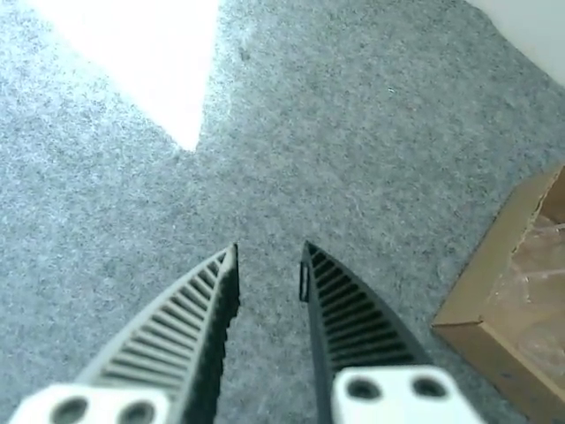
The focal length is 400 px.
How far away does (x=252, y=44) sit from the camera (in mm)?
306

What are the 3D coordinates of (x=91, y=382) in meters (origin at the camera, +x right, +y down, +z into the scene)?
(-0.038, 0.033, 0.080)

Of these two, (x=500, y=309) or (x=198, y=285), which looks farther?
(x=500, y=309)

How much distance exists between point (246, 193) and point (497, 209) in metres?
0.20

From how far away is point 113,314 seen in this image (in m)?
0.23

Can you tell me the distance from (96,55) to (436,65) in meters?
0.28

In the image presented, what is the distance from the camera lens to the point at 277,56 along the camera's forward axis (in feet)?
1.01

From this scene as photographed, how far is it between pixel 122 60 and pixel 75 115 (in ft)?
0.17

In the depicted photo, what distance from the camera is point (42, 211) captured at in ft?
0.80

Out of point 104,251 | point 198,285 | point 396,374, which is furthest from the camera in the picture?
point 104,251

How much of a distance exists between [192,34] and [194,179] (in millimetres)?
118

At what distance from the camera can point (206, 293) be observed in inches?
4.40

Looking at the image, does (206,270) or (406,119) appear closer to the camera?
(206,270)

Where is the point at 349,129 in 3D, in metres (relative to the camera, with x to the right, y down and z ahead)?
(0.052, -0.067, 0.307)

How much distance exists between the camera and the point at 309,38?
32.3cm

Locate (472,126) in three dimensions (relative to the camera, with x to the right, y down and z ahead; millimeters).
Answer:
(164, -77, 342)

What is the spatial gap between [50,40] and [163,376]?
28.0cm

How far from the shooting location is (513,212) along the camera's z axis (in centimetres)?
30.5

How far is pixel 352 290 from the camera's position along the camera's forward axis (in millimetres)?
111

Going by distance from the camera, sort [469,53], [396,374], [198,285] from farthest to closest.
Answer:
[469,53]
[198,285]
[396,374]

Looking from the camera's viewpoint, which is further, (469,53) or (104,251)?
(469,53)

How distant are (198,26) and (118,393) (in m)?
0.29

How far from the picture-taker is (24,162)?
0.25 m
